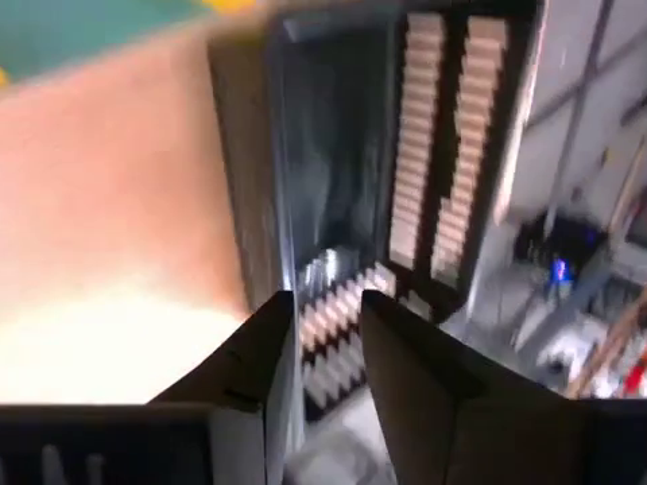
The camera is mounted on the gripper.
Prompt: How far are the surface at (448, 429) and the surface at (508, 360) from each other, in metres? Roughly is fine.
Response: Close to 3.28 m.

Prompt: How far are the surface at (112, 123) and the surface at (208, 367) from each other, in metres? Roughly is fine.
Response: Close to 0.09 m.

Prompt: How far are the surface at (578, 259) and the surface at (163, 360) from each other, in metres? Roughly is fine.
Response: Close to 3.36 m.

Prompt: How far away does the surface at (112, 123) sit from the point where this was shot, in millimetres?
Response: The surface at (112, 123) sits about 121 mm away.

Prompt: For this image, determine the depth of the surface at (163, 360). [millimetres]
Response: Estimated at 174 mm.

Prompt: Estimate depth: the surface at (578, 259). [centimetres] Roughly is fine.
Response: About 303 cm.

